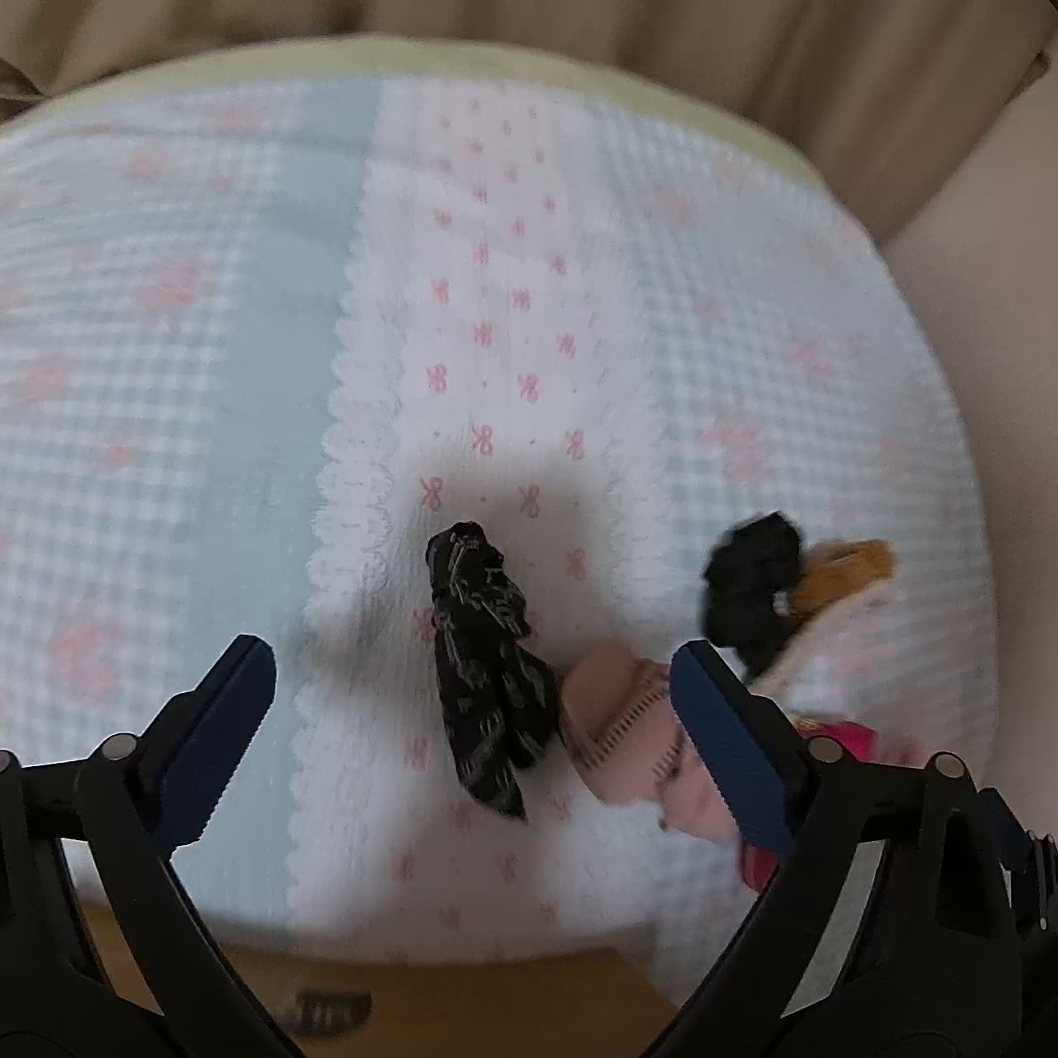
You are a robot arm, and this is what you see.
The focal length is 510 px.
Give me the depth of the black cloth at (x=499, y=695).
0.194 m

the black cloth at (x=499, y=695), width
0.045 m

